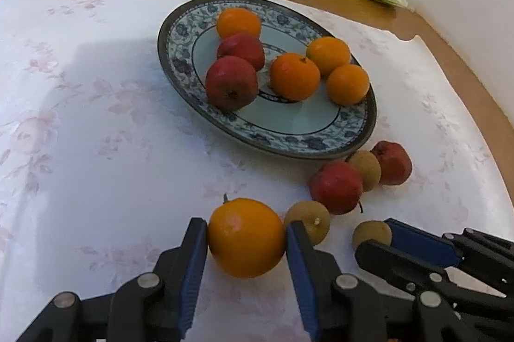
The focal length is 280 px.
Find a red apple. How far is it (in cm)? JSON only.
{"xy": [231, 83], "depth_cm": 15.7}
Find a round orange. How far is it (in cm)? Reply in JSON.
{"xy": [347, 85], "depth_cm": 19.9}
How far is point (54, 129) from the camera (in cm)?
13.8
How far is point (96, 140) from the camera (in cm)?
14.4
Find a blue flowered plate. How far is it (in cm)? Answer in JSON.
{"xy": [311, 129], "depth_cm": 19.4}
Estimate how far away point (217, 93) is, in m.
0.159
